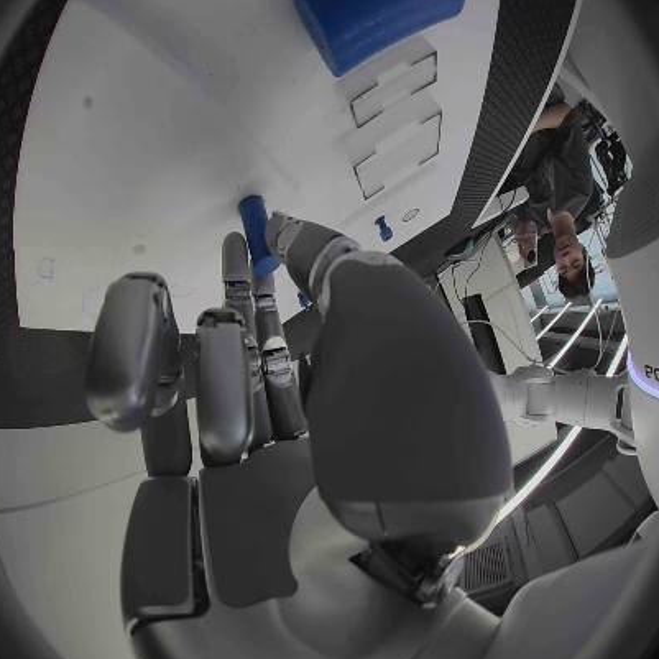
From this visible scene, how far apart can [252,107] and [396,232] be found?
24.0cm

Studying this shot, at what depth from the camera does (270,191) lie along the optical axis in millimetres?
133

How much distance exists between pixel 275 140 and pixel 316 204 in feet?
0.22

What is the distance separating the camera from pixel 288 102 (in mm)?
85

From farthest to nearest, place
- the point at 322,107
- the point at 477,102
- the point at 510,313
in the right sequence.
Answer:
1. the point at 510,313
2. the point at 477,102
3. the point at 322,107

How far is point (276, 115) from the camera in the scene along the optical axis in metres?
0.09

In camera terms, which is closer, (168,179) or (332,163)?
(168,179)

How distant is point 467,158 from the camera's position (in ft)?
0.65

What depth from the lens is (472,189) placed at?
0.28 metres

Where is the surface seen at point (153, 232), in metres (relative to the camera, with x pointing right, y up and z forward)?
(-0.113, 0.049, 0.108)

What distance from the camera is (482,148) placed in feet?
0.63

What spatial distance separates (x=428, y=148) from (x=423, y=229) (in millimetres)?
201

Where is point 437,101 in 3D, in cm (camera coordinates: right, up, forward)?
(8.1, 12.8, 11.3)

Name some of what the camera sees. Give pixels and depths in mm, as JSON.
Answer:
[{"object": "small blue peg", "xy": [253, 229], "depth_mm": 119}]

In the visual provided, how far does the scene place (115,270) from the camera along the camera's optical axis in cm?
11.0

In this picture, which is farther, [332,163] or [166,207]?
[332,163]

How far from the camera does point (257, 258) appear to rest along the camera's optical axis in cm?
11.7

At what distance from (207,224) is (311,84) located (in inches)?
3.84
